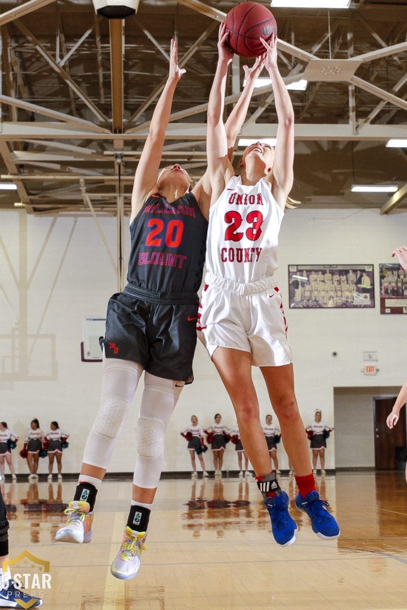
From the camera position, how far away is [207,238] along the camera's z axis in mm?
4680

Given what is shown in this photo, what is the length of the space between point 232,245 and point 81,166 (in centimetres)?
1666

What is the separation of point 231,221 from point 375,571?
13.6 feet

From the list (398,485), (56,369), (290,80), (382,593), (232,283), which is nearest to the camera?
(232,283)

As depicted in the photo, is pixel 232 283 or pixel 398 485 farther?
pixel 398 485

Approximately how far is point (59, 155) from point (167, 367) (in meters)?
15.0

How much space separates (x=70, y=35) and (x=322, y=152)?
8657mm

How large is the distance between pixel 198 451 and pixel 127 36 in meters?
11.2

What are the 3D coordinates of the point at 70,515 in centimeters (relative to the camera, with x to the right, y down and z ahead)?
(-80, 127, 409)

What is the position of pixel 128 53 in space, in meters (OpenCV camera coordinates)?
(-1.83, -6.14, 16.50)

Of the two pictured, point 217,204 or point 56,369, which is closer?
point 217,204

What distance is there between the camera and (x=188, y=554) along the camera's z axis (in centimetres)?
789

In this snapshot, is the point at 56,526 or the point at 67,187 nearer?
the point at 56,526

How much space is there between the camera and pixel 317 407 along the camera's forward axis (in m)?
20.6

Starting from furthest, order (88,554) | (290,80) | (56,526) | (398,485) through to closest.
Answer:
1. (398,485)
2. (290,80)
3. (56,526)
4. (88,554)

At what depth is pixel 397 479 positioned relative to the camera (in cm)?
1850

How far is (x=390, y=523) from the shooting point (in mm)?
9984

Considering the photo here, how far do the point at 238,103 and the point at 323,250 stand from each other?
16.6 meters

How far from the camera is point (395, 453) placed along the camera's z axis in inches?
860

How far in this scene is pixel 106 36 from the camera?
52.3 feet

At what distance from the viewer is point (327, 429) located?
19969 mm

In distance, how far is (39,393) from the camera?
20.0m

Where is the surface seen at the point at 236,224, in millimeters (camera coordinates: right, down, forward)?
(225, -544, 4555)
